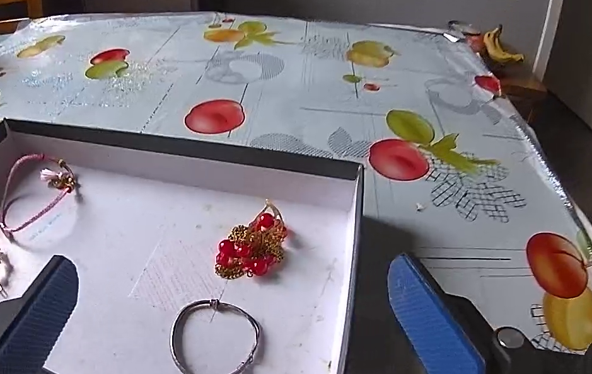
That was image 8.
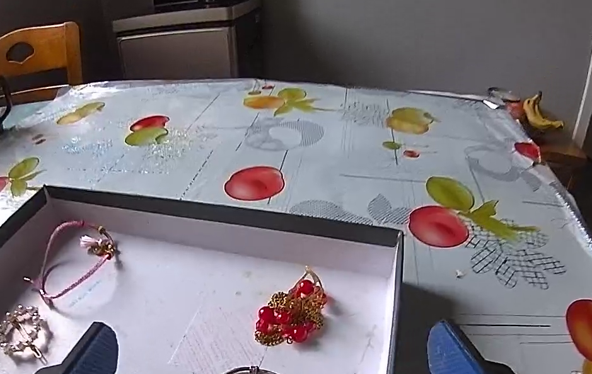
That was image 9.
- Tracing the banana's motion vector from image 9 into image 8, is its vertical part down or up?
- up
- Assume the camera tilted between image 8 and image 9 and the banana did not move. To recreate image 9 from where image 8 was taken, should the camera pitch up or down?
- up
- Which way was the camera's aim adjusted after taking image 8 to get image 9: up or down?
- up
